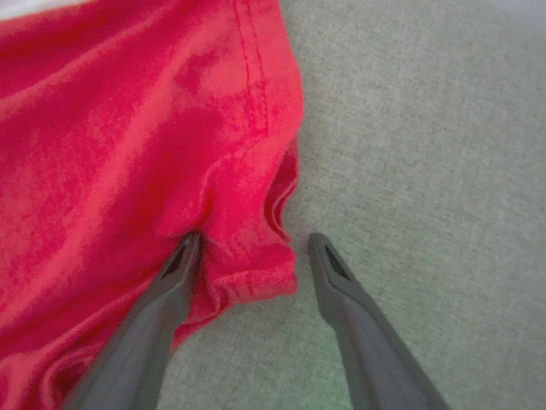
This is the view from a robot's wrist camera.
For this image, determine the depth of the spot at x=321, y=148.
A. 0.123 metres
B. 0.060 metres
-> A
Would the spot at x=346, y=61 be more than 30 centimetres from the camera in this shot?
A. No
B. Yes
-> A
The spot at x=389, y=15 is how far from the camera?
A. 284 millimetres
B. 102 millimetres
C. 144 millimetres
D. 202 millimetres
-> C
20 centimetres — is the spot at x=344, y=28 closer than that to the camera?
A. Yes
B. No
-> A
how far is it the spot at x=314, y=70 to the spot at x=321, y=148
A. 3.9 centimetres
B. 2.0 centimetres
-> A
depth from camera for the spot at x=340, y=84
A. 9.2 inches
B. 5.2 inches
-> B
